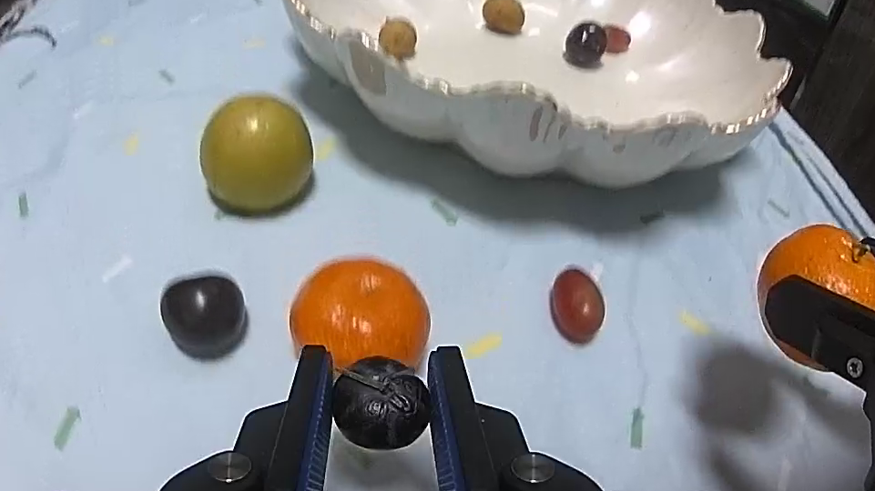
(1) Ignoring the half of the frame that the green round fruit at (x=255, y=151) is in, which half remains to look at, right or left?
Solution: Right.
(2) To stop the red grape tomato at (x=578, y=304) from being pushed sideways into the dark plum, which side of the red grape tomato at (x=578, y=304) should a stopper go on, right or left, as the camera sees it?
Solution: Left.
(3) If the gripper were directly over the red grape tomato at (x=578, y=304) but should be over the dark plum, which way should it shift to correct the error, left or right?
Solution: Left.
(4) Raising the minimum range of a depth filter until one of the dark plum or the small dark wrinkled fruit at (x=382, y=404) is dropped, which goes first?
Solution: The small dark wrinkled fruit.
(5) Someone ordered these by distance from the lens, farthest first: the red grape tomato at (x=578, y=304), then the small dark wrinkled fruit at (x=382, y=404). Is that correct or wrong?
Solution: Correct.
